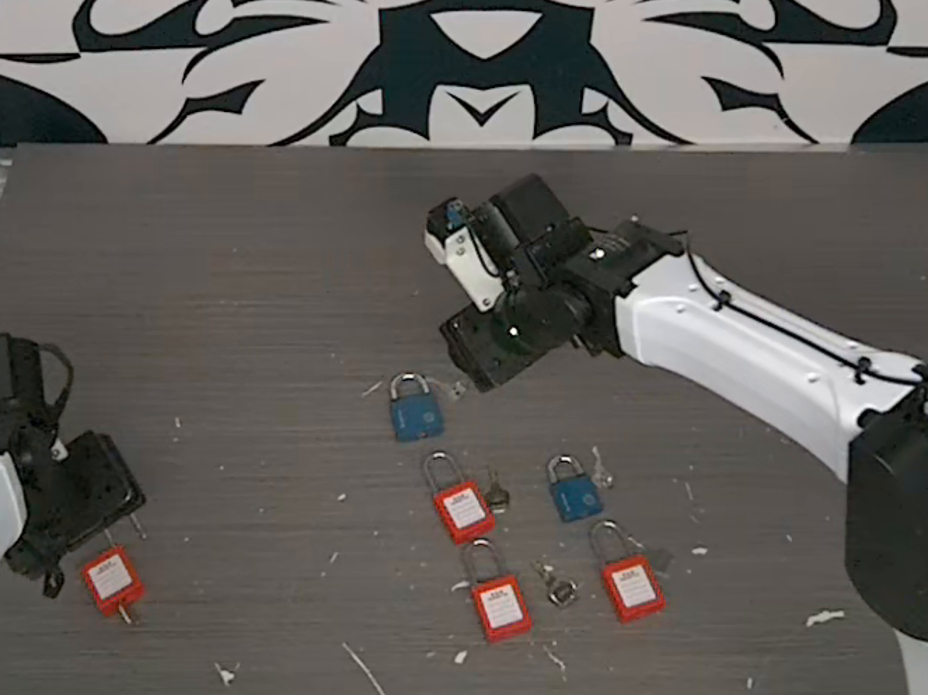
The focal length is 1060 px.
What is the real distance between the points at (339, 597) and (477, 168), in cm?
55.7
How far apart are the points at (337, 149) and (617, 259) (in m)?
0.65
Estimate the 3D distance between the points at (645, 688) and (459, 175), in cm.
62.0
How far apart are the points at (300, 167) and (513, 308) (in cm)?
53.4
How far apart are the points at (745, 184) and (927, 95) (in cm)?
23.5
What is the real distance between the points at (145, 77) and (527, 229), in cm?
64.3
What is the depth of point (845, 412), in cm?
54.6
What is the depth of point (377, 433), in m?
1.02
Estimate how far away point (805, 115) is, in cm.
125.6
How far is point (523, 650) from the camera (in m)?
0.88
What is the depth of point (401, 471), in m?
0.98
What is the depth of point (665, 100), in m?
1.25
